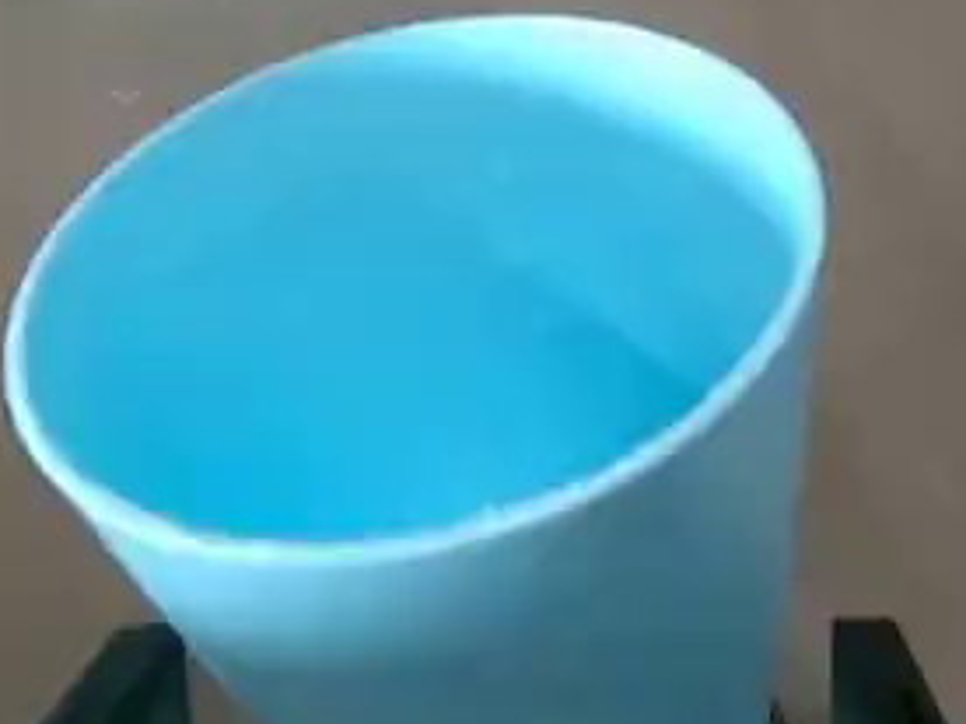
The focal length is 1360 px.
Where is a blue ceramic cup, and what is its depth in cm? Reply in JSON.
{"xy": [414, 365], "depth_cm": 17.0}
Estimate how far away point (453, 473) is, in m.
0.17
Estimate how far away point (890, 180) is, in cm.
25.6
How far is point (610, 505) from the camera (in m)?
0.11
